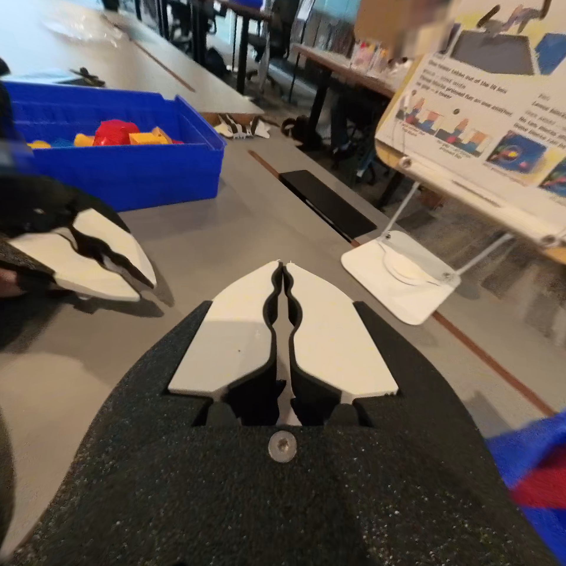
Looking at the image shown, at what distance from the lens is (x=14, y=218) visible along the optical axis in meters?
0.181

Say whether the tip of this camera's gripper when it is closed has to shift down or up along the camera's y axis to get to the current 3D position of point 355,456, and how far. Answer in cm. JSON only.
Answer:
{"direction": "down", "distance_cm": 4.4}

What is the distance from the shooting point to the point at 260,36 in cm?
301.3

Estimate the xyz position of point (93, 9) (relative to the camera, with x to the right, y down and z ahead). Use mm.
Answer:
(-853, -1233, 1070)

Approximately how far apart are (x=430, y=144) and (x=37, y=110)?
0.597m

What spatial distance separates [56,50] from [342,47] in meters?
4.682

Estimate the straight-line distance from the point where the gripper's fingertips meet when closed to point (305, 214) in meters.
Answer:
0.380

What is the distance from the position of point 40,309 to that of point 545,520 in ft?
1.848

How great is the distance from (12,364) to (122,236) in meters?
0.158

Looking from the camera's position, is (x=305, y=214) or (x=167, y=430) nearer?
(x=167, y=430)

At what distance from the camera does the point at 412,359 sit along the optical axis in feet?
0.234

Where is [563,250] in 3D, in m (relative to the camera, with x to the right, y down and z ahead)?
(0.339, -0.040, 0.287)

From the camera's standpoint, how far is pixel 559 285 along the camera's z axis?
6.346 ft

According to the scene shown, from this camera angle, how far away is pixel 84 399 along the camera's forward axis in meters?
0.216

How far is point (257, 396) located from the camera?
0.071m

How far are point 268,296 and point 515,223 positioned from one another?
1.176 ft

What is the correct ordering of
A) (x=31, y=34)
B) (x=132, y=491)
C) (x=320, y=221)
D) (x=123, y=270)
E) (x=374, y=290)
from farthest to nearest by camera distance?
(x=31, y=34), (x=320, y=221), (x=374, y=290), (x=123, y=270), (x=132, y=491)

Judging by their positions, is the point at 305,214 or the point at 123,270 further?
the point at 305,214

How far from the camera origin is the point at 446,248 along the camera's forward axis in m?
1.892

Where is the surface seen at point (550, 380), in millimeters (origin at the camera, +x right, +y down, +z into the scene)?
(408, 148, 362)

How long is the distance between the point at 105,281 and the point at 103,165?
21.1 cm

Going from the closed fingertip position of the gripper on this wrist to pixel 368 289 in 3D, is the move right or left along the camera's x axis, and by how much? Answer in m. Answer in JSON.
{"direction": "right", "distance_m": 0.142}

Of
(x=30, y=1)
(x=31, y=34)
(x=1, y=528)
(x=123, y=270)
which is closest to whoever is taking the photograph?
(x=1, y=528)

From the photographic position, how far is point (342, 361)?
7.1 cm

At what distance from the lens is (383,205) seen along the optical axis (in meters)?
2.028

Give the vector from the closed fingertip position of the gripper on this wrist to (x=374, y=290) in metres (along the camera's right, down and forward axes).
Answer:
(0.152, 0.023, 0.250)

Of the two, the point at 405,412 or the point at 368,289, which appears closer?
the point at 405,412
